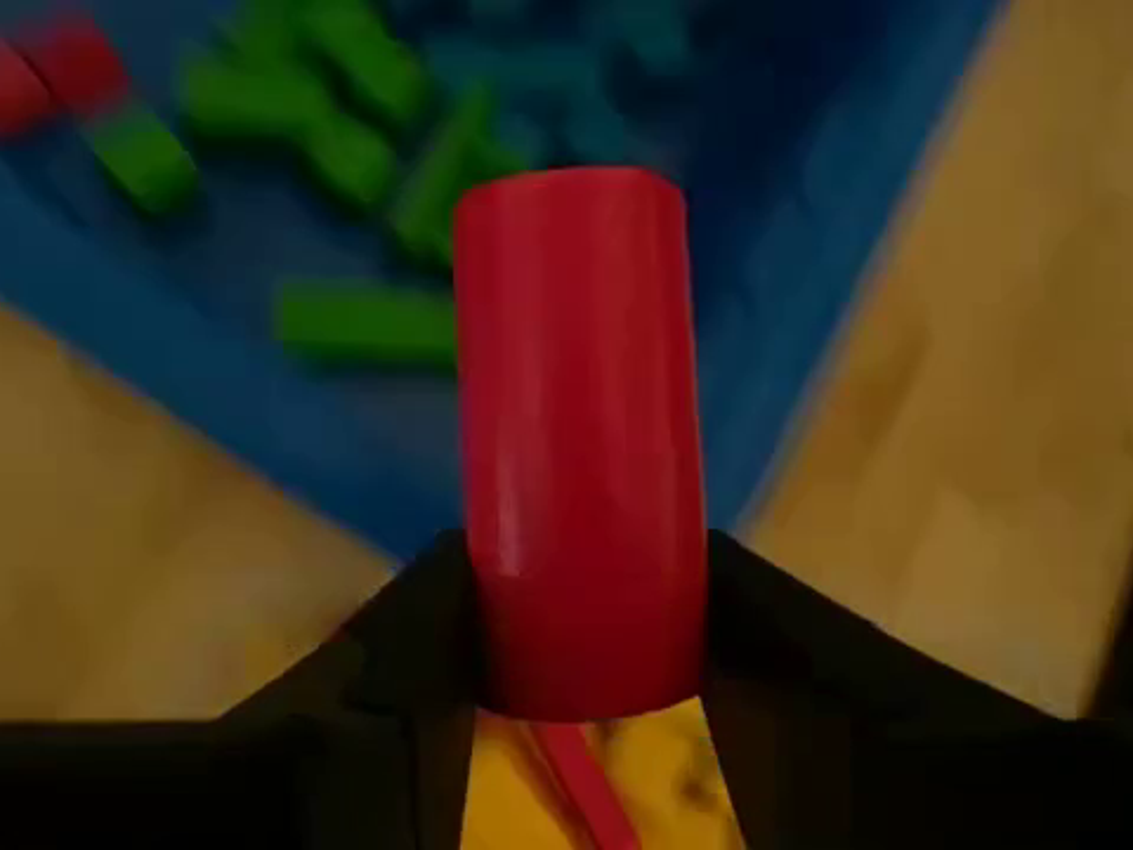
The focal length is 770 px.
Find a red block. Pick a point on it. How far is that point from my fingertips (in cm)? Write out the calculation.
Where the fingertips would meet: pixel (586, 565), depth ≈ 11.0 cm
Red block: pixel (71, 55), depth ≈ 32.6 cm
Ahead = object depth − fingertip depth = 32.6 − 11.0 = 21.6 cm
Right of the fingertips ≈ -20.1 cm
Down from the fingertips ≈ -18.1 cm
Distance = √(ahead² + right² + down²) = √(21.6² + (-20.1)² + (-18.1)²) = 34.6 cm
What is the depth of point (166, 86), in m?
0.35
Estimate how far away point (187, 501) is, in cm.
32.4
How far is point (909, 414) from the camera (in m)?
0.41
